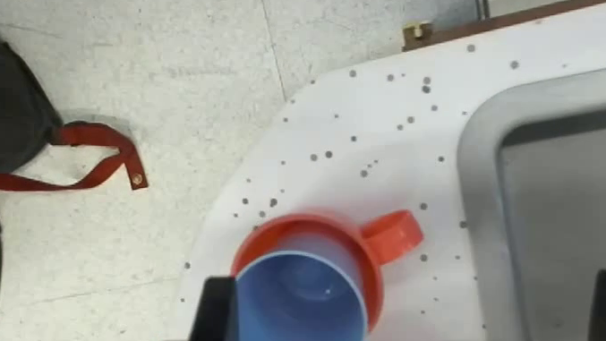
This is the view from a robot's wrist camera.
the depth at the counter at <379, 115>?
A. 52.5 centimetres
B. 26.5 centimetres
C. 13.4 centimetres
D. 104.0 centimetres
B
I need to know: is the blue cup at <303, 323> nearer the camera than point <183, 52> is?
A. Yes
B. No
A
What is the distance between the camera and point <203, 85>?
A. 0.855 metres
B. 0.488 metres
A
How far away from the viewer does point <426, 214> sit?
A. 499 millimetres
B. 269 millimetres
B
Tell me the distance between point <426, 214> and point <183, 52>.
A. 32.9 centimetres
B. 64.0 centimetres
B
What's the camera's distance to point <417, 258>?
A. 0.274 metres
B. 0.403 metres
A
